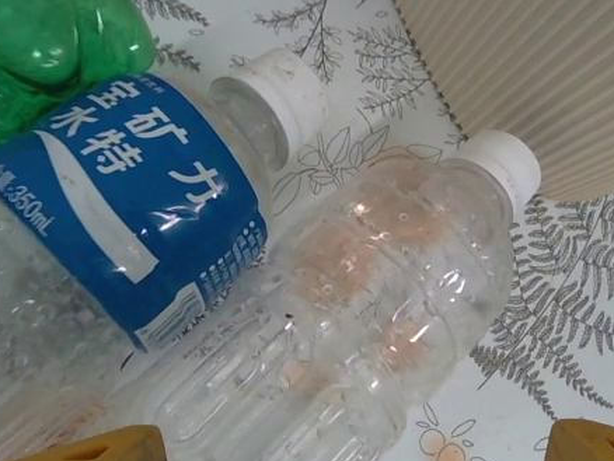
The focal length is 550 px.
Operator: Split the photo with one vertical cut so the green bottle at 14,35 and the blue-labelled bottle at 140,217 land in different parts: is the blue-labelled bottle at 140,217 in the right or left part?
a: right b: left
Robot: a: right
Operator: Would tapping the green bottle at 14,35 from the left move it closer to the middle of the image?
a: yes b: no
Robot: a: yes
Operator: To reach the blue-labelled bottle at 140,217 from the image centre, should the gripper move towards or away from the image's right edge?
a: towards b: away from
Robot: b: away from
